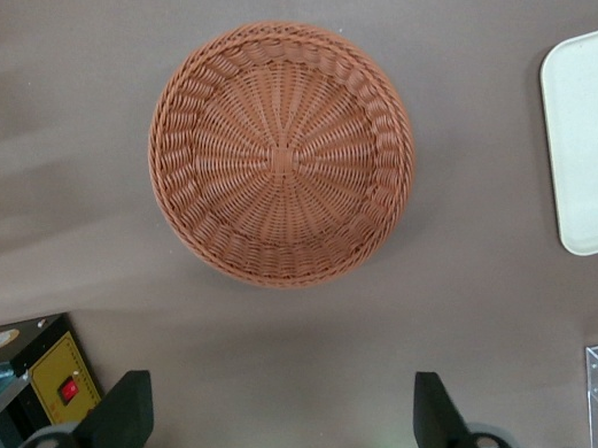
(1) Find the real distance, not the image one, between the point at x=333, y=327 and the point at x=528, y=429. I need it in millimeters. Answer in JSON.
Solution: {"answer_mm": 344}
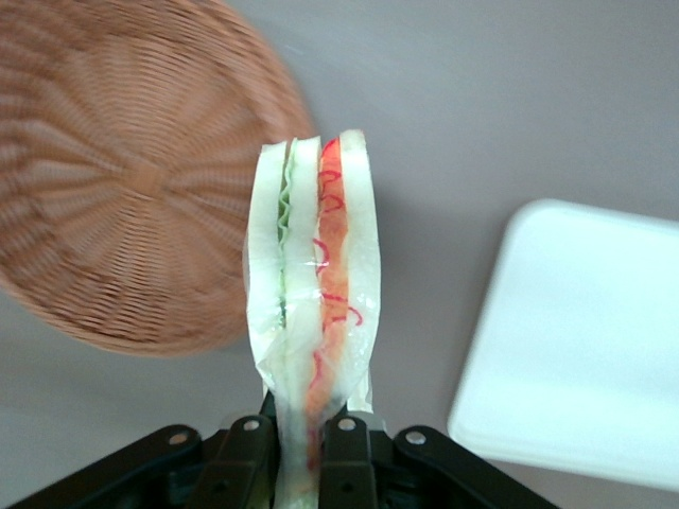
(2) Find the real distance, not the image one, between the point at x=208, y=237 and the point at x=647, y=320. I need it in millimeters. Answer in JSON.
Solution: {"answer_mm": 410}
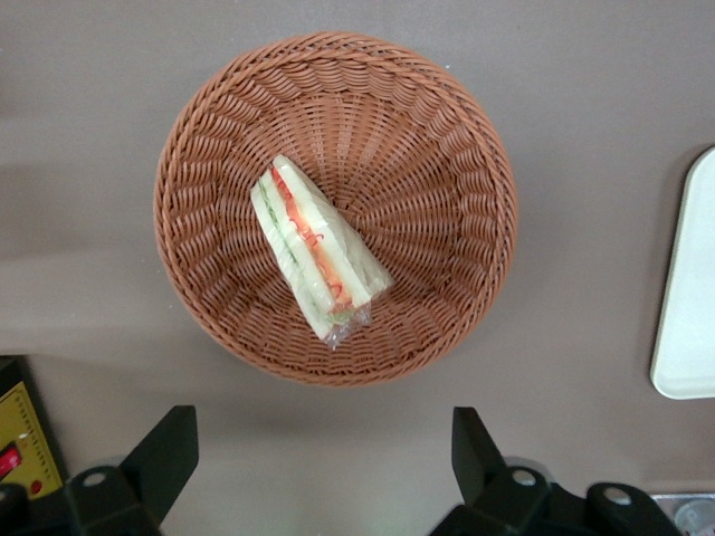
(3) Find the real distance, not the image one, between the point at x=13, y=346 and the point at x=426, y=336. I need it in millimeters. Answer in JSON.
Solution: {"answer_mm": 432}
